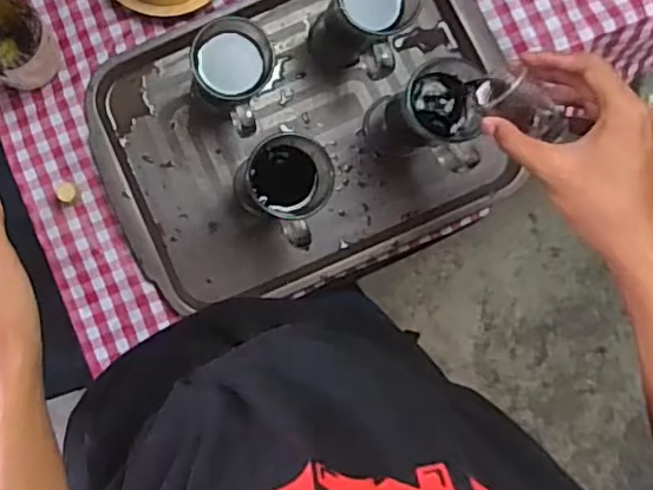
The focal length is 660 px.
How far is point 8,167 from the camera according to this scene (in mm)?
660

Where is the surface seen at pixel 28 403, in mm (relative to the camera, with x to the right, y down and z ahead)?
(-202, 108, 435)

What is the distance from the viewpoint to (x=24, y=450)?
1.397 ft

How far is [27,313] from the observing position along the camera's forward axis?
1.457 ft

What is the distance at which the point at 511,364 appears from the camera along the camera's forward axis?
1.60 meters

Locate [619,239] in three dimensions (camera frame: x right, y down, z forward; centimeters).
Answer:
(17.2, -1.0, 47.8)

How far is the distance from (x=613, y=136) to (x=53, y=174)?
508 millimetres

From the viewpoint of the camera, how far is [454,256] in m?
1.57

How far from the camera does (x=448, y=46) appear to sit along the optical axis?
2.483 feet

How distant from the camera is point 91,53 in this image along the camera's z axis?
672 mm

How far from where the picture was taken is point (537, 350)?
5.254 feet

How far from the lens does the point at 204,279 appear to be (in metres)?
0.71

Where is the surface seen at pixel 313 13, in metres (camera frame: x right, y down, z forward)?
(-0.016, -0.256, 0.721)
